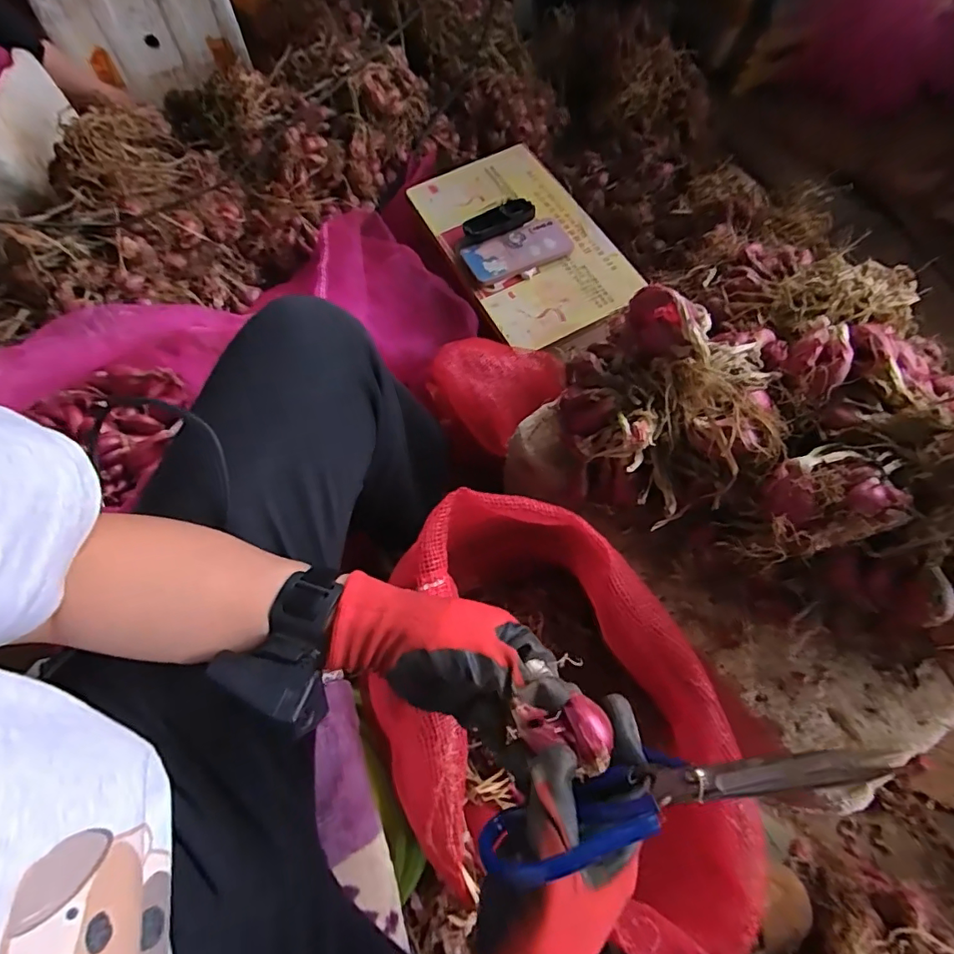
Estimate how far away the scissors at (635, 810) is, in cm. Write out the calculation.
Edge pixels: (484, 873), (866, 752)
True span across the view ≈ 20.3 cm
Span in the image = sqrt((866 - 484)^2 + (873 - 752)^2) = 401 px
Focal length ≈ 510 px
Distance = focal length * true span / span in the image = 510 * 20.3 / 401 = 25.8 cm
